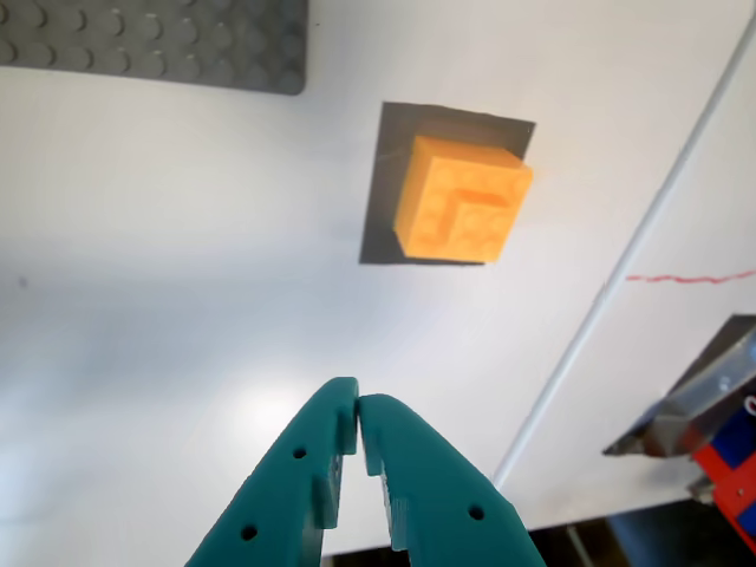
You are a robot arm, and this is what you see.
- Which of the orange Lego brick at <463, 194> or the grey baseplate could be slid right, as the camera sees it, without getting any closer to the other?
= the orange Lego brick
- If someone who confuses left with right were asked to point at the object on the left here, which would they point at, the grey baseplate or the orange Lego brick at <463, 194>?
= the orange Lego brick
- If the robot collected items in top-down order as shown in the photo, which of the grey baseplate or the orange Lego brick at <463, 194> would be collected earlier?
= the grey baseplate
